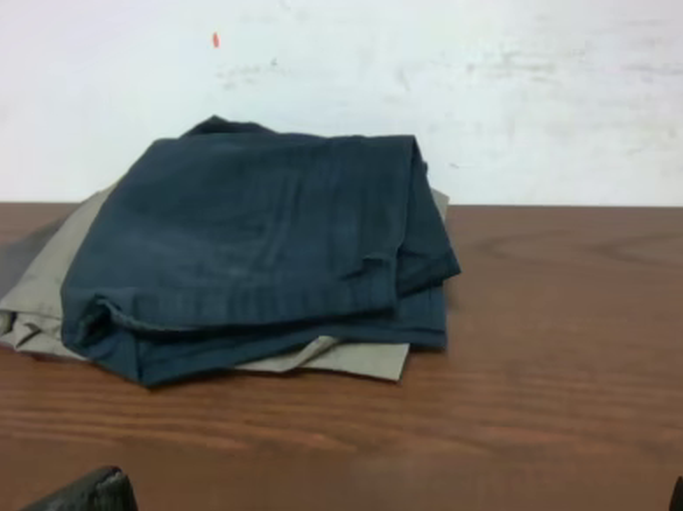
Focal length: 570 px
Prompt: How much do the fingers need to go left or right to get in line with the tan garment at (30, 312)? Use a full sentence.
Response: In the left-right direction, the tan garment at (30, 312) is displaced from the claw by 25.9 cm left.

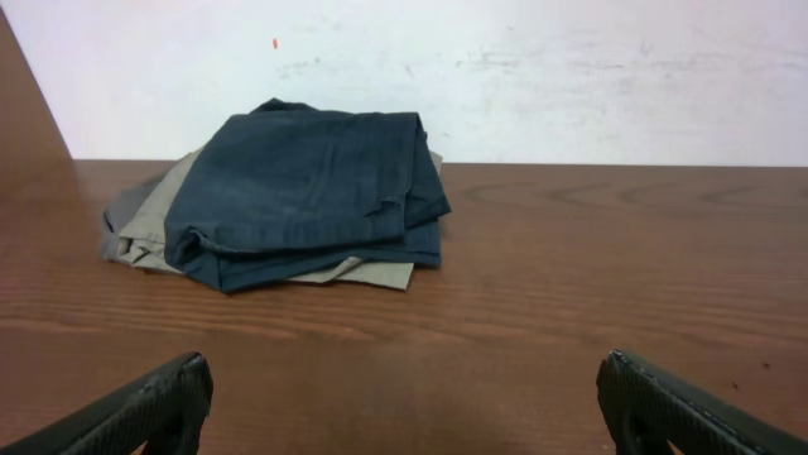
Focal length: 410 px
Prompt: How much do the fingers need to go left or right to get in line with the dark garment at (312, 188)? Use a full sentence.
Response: In the left-right direction, the dark garment at (312, 188) is displaced from the claw by 9.1 cm left.

